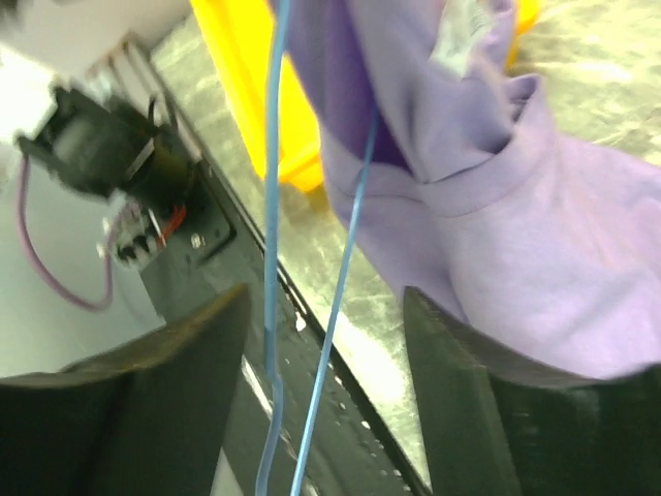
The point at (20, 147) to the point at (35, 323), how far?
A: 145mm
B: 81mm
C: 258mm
C
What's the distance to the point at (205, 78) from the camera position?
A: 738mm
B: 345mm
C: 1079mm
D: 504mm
D
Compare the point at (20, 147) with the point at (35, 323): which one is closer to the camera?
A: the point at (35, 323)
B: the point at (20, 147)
B
